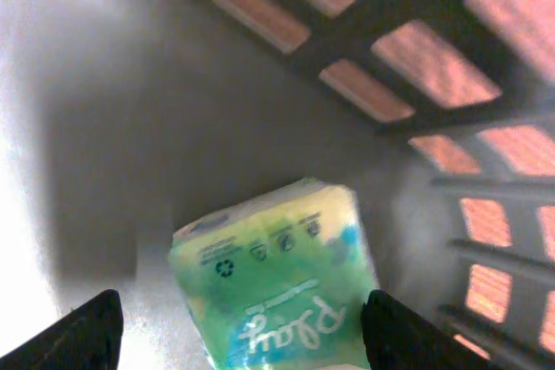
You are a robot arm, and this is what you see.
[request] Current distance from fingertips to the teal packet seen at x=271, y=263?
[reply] 0.017 metres.
